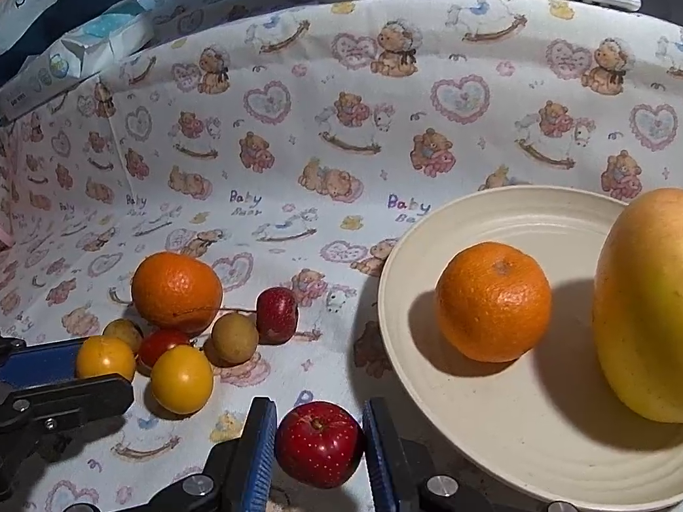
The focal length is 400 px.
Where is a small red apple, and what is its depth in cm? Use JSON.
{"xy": [317, 444], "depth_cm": 10.8}
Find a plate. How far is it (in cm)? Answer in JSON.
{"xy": [549, 454], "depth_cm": 12.7}
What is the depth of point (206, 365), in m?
0.175
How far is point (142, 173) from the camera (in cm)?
34.3
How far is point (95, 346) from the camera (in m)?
0.157
